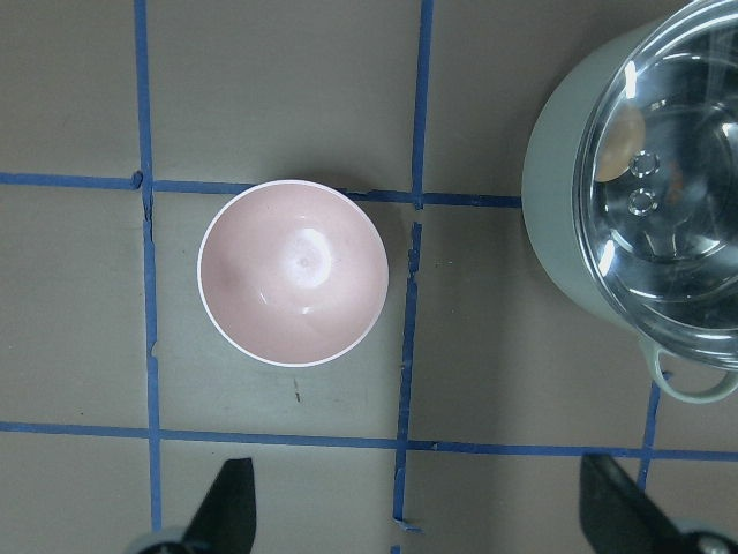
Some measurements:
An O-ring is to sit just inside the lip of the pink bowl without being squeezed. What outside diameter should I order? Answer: About 13.9 cm
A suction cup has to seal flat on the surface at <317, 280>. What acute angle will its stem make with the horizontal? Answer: About 86°
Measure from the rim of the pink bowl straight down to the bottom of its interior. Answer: About 6.0 cm
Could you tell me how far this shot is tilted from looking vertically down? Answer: About 11°
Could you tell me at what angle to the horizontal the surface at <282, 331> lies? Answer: About 65°
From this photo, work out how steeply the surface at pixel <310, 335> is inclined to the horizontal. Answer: About 65°
